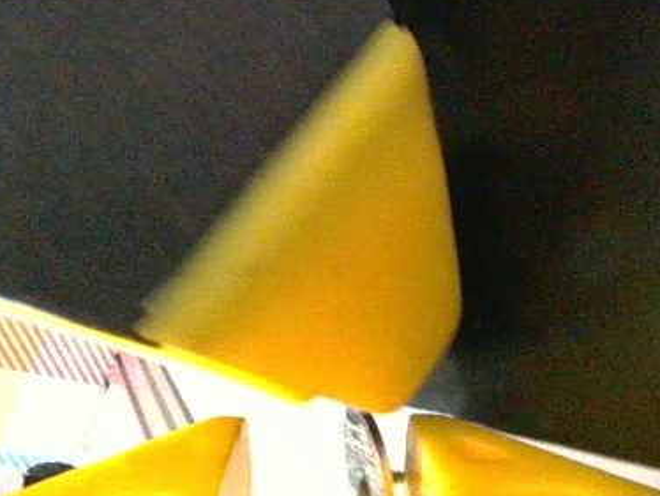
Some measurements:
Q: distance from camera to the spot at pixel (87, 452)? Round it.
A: Looking through the camera, the spot at pixel (87, 452) is about 0.71 m away.
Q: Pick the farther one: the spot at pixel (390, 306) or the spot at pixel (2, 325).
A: For the spot at pixel (390, 306) versus the spot at pixel (2, 325), the deeper object is the spot at pixel (2, 325).
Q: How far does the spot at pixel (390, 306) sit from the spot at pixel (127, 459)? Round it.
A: As the crow flies, the spot at pixel (127, 459) to the spot at pixel (390, 306) is 0.03 m.
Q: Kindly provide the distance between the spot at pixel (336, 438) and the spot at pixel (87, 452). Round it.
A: In the real scene, the spot at pixel (336, 438) and the spot at pixel (87, 452) are separated by 0.42 m, point to point.
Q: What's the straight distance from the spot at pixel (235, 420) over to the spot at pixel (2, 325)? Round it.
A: The vector from the spot at pixel (235, 420) to the spot at pixel (2, 325) has a length of 0.65 m.
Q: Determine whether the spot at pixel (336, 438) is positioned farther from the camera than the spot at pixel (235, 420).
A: yep
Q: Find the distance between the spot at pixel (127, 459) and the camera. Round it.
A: The spot at pixel (127, 459) has a depth from the camera of 0.08 m.
